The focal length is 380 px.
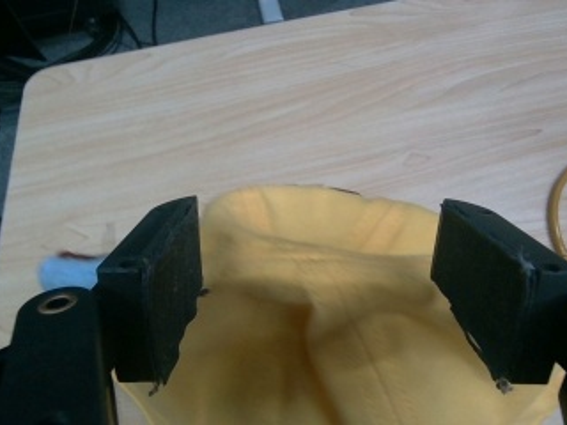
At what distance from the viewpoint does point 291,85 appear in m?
0.337

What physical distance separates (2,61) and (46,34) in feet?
1.216

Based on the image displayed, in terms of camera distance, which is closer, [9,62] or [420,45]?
[420,45]

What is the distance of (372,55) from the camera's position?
35.0 cm

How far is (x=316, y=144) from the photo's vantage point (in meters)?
0.303

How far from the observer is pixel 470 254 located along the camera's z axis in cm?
8.9

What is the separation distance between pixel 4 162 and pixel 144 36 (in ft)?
2.189

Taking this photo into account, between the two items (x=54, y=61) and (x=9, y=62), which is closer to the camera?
(x=9, y=62)

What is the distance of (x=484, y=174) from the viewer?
0.280 m

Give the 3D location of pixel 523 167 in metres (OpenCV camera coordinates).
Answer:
(0.177, -0.033, 0.282)

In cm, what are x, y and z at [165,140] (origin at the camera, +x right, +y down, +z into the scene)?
(-9.6, -5.9, 31.3)

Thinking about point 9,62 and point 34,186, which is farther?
point 9,62

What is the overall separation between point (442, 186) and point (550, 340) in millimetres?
220

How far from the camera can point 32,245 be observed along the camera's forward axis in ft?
0.893

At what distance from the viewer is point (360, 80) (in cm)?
33.5

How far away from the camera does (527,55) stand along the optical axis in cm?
33.9

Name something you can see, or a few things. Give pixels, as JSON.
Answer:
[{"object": "yellow hat", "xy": [325, 300]}, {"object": "white tag", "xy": [68, 270]}]

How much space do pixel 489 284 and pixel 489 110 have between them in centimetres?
27.9
